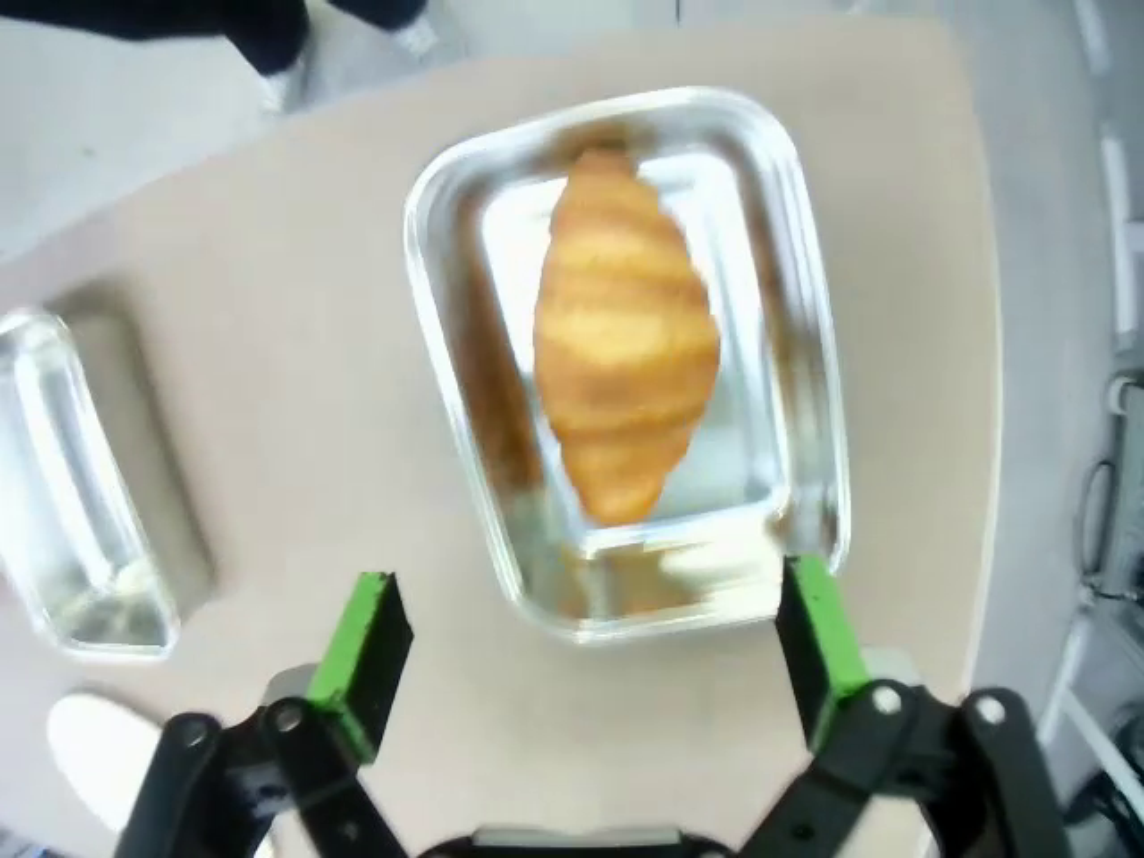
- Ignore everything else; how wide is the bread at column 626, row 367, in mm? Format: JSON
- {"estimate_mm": 64}
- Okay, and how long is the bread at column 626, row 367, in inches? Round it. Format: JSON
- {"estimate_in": 5}
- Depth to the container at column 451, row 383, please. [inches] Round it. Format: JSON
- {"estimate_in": 8}
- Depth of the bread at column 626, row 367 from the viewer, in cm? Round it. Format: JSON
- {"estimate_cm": 21}
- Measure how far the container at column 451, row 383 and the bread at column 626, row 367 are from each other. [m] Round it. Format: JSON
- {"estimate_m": 0.06}
